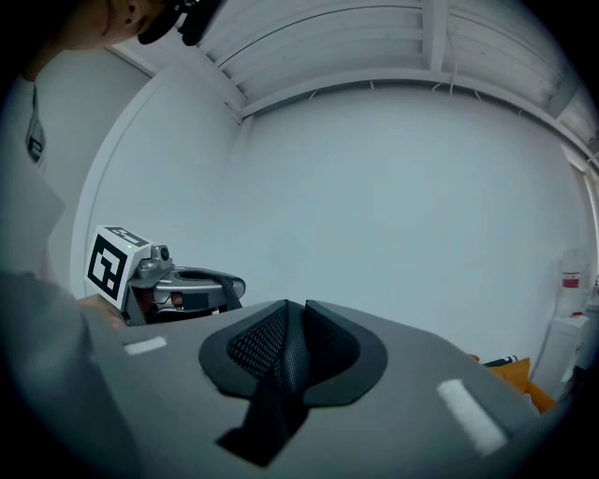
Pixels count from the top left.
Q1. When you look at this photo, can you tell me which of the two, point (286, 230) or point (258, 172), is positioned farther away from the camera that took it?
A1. point (258, 172)

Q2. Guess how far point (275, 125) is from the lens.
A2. around 117.9 cm

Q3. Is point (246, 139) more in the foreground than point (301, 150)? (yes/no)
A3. no

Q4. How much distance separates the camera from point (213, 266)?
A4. around 114.2 cm

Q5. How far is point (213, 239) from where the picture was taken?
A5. around 119.6 cm

